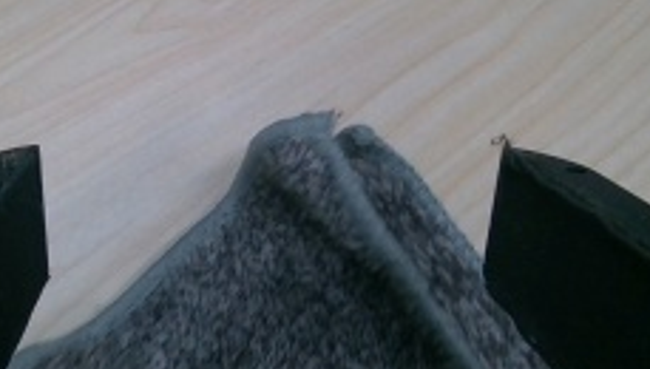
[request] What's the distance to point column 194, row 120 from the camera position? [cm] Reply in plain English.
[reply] Approximately 18.8cm.
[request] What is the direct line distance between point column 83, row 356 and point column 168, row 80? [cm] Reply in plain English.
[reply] The distance is about 8.9cm.
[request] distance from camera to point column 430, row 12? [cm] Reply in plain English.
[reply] I'd estimate 22.7cm.
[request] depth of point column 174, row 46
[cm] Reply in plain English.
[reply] Its depth is about 19.8cm.
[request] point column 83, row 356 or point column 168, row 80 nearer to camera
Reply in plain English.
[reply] Point column 83, row 356 is nearer.
